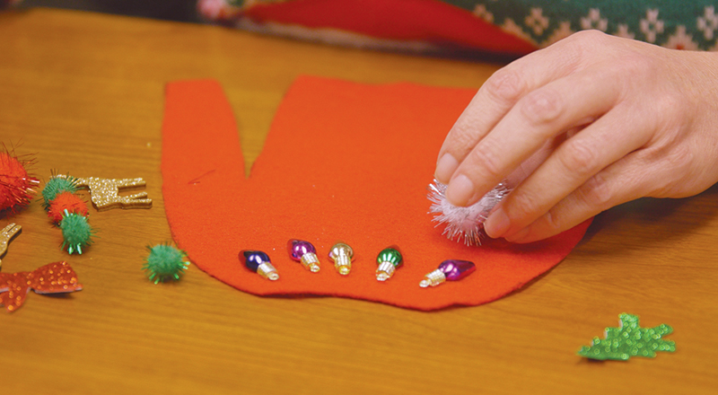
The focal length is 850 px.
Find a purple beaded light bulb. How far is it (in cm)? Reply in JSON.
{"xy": [448, 272], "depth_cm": 33.9}
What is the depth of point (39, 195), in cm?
37.6
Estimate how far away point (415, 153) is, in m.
0.424
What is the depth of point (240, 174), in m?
0.400
